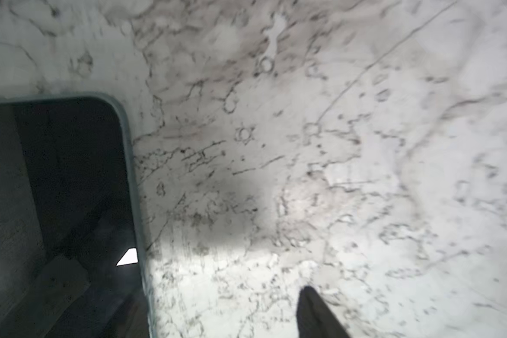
### In which direction and by how much should the end effector translate sideways to align with the phone near [33, 167]? Answer in inches. No need to be exact. Tell me briefly.
3 inches left or so.

### Tool tip moves 0.7 inches along its heading. Still short of the phone near [33, 167] afterwards? Reply YES or NO.
YES

### From the end effector's own viewpoint, up or down to point at the phone near [33, 167]? Tell me briefly.
Up, in the image.

